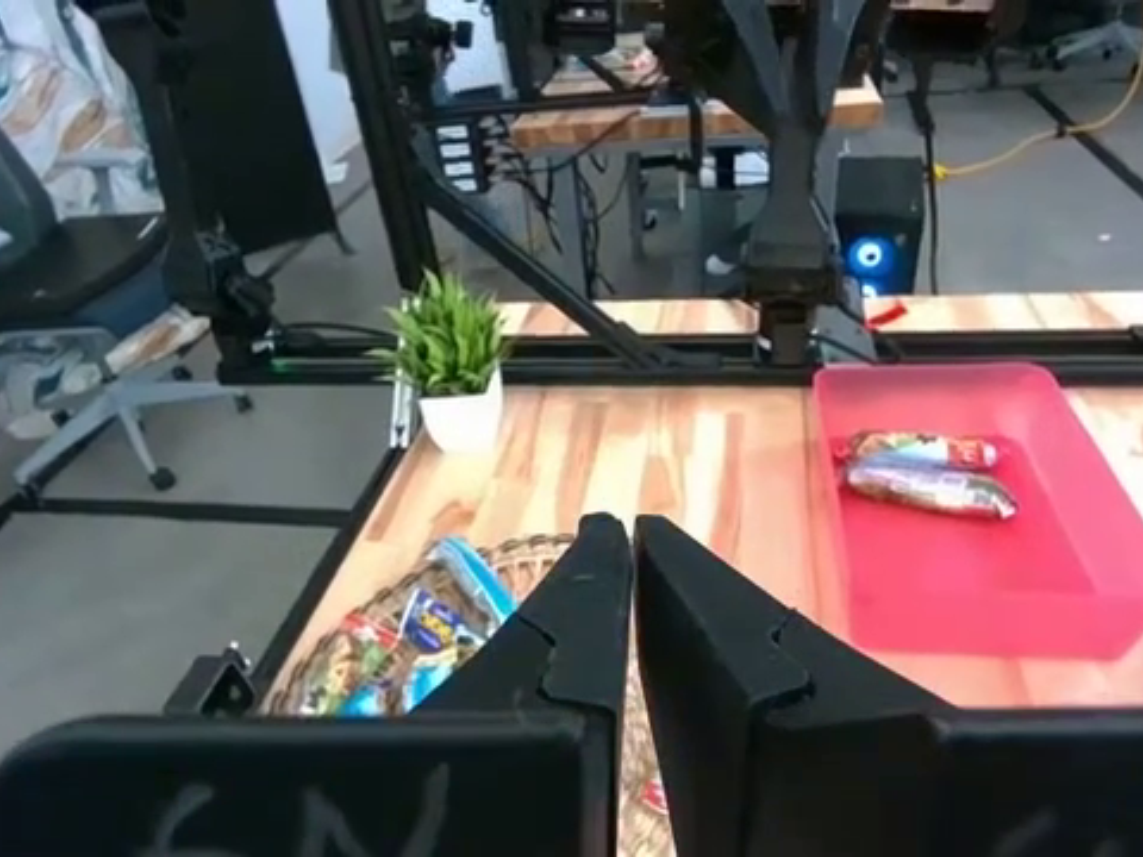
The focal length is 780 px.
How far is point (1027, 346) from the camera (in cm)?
75.1
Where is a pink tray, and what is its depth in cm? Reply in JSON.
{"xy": [1027, 605], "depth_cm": 45.5}
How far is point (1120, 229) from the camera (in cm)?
278.2
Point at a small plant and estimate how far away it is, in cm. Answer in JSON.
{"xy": [448, 353], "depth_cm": 66.4}
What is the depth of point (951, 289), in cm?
256.3
